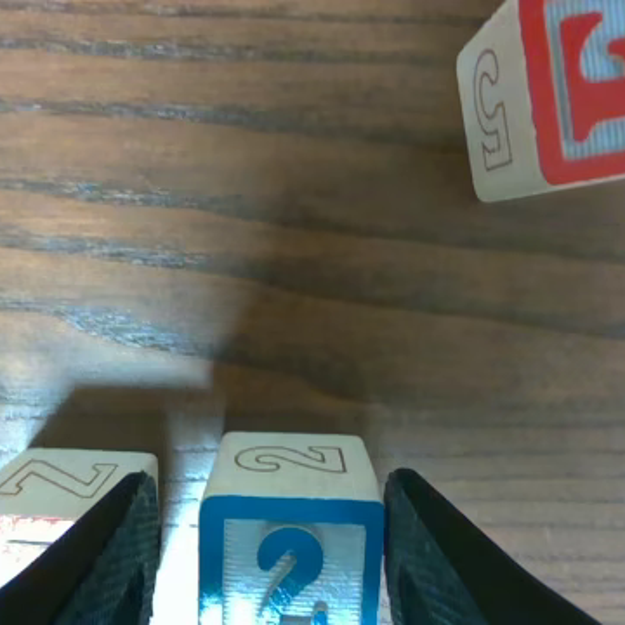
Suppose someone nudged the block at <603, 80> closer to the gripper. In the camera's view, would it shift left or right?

left

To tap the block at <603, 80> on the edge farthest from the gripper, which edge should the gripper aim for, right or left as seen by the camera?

right

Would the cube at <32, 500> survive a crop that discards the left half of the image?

no

